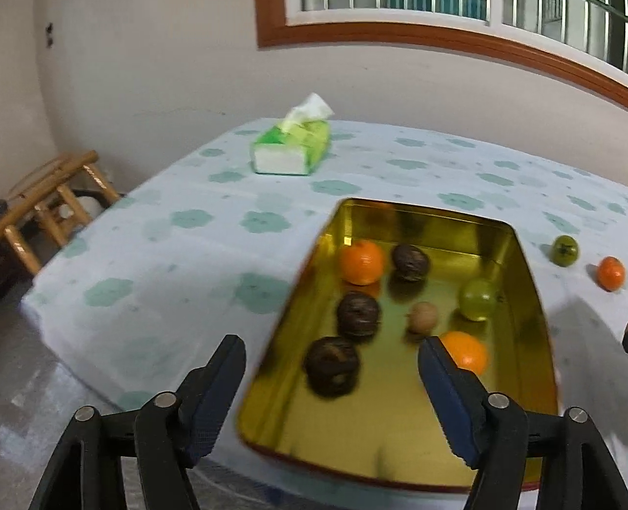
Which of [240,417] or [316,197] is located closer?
[240,417]

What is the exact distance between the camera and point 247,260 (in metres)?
0.303

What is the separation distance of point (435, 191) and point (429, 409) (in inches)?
12.46

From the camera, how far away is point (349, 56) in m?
0.767

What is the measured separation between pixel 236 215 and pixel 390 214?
19.6 cm

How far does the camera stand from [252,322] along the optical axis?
0.788 feet

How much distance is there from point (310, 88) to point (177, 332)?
88.9 cm

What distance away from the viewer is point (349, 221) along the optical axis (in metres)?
0.297

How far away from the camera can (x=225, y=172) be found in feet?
1.597

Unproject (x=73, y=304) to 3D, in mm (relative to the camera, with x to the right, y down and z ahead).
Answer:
(-274, 54, 258)

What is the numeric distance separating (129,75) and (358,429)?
5.423 feet

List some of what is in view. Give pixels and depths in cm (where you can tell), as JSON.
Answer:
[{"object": "wooden chair", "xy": [51, 203]}, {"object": "green fruit", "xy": [477, 298], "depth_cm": 20.8}, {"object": "flower-print tablecloth", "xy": [183, 262], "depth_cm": 30.6}, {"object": "green tissue pack", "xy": [293, 147], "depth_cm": 42.8}, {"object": "gold-lined tin", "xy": [378, 433], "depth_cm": 16.2}]

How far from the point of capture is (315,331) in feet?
0.753

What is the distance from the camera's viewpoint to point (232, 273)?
0.288m

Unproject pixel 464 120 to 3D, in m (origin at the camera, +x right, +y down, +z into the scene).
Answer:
(0.439, -0.401, 0.744)

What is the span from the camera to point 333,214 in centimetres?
26.5

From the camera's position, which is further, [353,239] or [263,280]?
[353,239]
